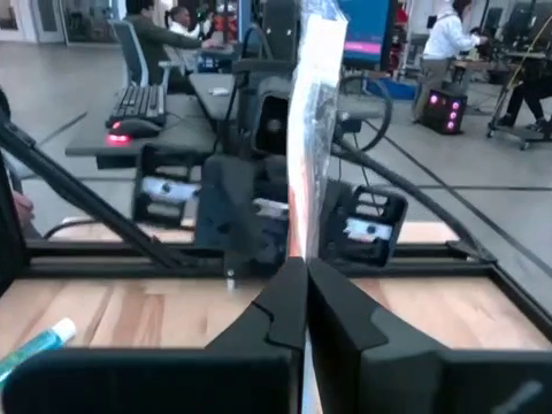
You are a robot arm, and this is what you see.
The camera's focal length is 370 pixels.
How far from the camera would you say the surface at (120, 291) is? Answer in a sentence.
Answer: From the lens, the surface at (120, 291) is about 0.51 m away.
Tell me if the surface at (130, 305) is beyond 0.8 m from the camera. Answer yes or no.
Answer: no
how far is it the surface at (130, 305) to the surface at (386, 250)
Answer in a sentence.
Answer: The distance of the surface at (130, 305) from the surface at (386, 250) is about 0.37 m.
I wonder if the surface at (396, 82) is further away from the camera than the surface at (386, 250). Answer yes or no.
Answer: yes
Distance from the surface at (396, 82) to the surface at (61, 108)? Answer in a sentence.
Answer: The Euclidean distance from the surface at (61, 108) to the surface at (396, 82) measures 4.38 m.
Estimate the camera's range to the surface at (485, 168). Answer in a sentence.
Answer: The distance from the camera to the surface at (485, 168) is 3.63 m.
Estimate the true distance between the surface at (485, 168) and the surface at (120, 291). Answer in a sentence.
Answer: As the crow flies, the surface at (485, 168) to the surface at (120, 291) is 3.87 m.
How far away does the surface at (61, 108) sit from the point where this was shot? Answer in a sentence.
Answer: The surface at (61, 108) sits 3.79 m from the camera.
